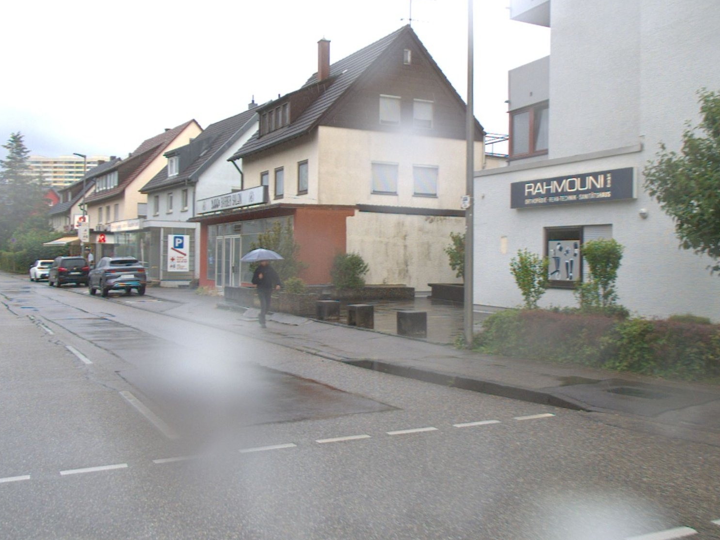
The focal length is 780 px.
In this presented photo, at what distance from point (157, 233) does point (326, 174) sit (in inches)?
877

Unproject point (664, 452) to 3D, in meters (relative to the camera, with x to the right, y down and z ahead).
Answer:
(2.48, 1.42, 6.29)

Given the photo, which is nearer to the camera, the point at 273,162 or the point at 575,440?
the point at 575,440

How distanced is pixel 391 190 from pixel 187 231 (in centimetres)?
1785

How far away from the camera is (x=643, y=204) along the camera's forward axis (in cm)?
1562

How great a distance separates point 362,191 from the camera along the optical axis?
3107cm

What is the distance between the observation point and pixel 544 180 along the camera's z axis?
59.2 ft

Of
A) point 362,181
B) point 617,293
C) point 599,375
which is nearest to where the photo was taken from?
point 599,375

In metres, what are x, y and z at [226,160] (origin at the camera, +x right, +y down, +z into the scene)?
(-7.88, -6.16, 46.48)

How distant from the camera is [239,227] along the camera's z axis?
108 ft

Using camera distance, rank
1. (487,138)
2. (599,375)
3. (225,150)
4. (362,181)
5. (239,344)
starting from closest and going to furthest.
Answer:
(599,375), (239,344), (362,181), (487,138), (225,150)

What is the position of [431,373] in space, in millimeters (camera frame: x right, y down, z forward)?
(939, 1289, 10196)

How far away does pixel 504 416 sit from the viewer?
7.85 m

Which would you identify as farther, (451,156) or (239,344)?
(451,156)

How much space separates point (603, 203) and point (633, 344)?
23.1 feet

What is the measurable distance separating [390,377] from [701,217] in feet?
15.8

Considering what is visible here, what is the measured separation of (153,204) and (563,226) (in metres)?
40.3

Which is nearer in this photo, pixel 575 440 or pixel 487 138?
pixel 575 440

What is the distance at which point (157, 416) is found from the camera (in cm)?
816

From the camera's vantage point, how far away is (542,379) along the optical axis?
30.9 feet

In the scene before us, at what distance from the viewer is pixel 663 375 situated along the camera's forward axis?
9.71 m

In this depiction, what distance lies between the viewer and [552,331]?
11296mm

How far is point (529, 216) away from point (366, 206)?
983cm
